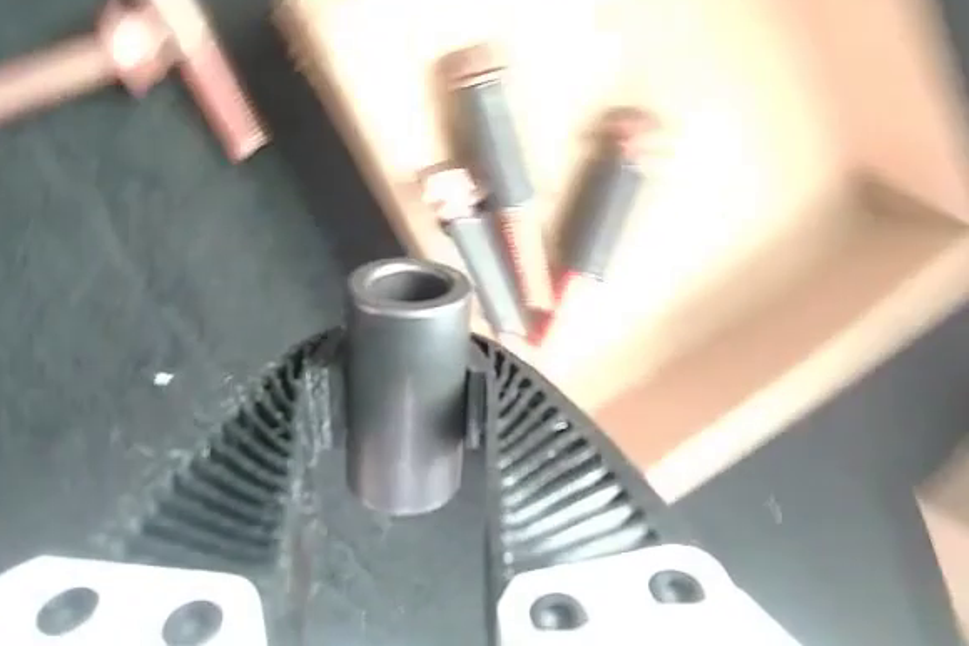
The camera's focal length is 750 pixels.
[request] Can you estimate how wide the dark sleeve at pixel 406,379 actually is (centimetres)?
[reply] around 1.9 centimetres
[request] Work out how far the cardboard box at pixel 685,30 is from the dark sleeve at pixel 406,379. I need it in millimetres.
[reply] around 180 millimetres
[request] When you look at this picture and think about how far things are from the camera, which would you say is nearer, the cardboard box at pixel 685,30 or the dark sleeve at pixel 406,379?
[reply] the dark sleeve
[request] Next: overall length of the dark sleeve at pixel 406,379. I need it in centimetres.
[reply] around 4.2 centimetres
